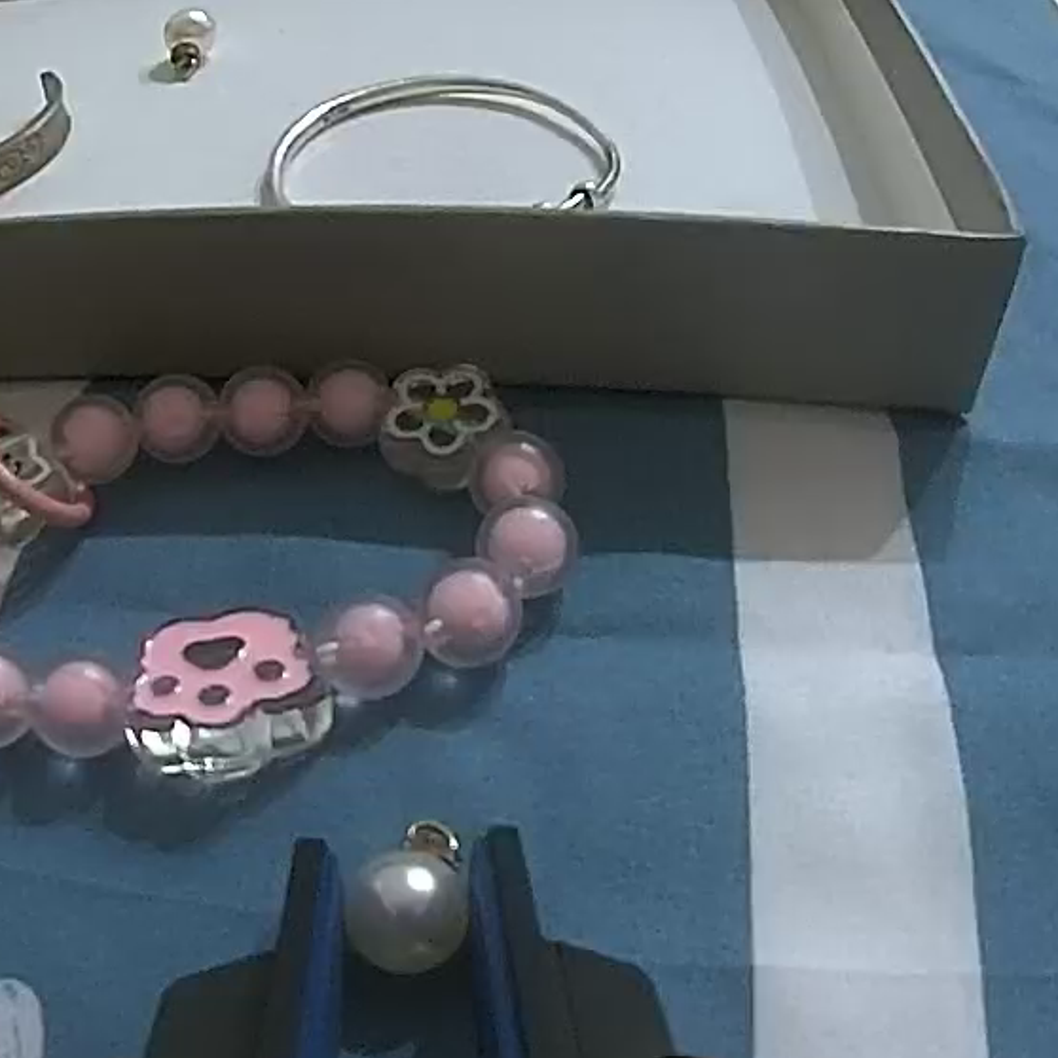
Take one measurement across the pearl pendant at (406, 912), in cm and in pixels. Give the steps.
Physical size ≈ 1.4 cm
Edge pixels: (396, 848), (416, 973)
Apparent size = √((416 - 396)² + (973 - 848)²) = 127 px
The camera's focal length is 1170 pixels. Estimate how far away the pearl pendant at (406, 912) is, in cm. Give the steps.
Distance = focal length × physical size / apparent size = 1170 × 1.4 / 127 = 12.9 cm
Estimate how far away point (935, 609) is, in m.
0.15
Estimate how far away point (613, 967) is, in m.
0.10
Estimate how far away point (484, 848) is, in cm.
12.1
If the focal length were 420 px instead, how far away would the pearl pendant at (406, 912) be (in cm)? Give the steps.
Distance = focal length × physical size / apparent size = 420 × 1.4 / 127 = 4.6 cm
